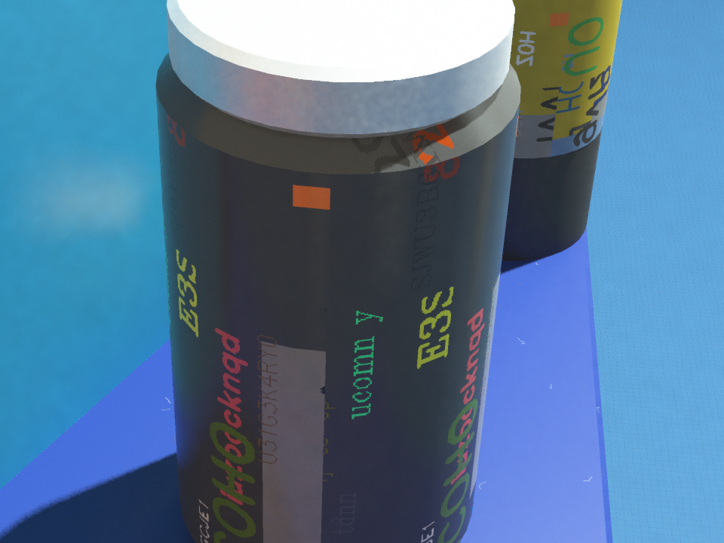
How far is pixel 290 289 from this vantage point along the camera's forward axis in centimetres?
27.9

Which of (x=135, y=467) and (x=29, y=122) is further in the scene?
(x=135, y=467)

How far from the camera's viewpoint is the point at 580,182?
455 mm

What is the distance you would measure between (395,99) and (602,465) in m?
0.16

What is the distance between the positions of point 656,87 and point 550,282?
1871 mm

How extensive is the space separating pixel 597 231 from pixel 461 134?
1657 mm

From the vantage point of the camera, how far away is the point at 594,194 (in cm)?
197.6

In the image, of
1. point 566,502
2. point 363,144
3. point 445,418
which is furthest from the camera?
point 566,502

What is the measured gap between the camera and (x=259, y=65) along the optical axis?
0.842 ft

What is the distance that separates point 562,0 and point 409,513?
168 mm

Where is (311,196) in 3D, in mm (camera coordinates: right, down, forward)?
(-10, -14, 265)

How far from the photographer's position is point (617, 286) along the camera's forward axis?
70.63 inches

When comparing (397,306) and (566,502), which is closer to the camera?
(397,306)

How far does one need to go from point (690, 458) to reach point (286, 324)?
1321 millimetres

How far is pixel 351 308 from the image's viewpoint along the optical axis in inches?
11.05

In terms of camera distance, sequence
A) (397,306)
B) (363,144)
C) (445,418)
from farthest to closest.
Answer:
(445,418)
(397,306)
(363,144)

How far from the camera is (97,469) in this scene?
37.5 cm

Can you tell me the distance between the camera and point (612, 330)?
5.636 feet

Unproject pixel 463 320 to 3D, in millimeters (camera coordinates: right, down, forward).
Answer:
(22, 11, 298)

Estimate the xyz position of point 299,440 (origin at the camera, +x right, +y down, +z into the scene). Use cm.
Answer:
(-1.4, 3.7, 30.2)

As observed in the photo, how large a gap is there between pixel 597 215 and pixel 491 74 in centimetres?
168.8

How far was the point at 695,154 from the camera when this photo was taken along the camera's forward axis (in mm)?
2079

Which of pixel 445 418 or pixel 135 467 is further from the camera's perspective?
pixel 135 467
